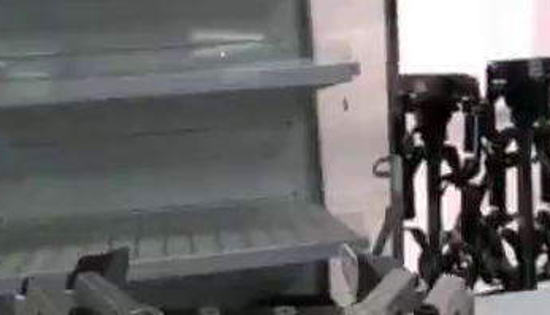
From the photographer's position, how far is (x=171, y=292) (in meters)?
1.356

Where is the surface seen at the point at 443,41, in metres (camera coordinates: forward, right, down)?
(1.760, 0.536, -0.376)

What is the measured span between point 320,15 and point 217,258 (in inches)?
28.83

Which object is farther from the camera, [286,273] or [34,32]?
[286,273]

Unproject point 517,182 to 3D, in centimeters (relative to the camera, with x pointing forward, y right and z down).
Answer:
(140.2, 60.0, 6.1)

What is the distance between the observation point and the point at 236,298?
1.410 m

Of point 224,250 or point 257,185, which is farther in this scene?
point 257,185

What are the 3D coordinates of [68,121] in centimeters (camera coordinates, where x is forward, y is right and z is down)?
(128.7, -53.1, -9.3)

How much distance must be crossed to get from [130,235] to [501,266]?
0.904m

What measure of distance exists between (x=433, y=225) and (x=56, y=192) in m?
0.926

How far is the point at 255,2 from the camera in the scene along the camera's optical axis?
4.634ft

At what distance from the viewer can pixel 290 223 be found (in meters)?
1.243

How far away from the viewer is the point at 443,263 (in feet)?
4.198

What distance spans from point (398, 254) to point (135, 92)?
1.935ft

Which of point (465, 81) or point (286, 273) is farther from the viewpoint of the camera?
point (286, 273)

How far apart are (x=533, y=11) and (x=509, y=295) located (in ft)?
4.732

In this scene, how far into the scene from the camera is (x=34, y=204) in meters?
1.287

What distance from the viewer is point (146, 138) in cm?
134.3

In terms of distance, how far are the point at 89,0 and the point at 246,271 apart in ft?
2.706

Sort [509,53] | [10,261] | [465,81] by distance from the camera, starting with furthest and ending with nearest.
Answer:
1. [509,53]
2. [465,81]
3. [10,261]

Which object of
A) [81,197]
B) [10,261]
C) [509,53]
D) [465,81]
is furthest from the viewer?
[509,53]

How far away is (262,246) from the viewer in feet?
3.628

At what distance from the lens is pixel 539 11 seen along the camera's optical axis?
6.086ft
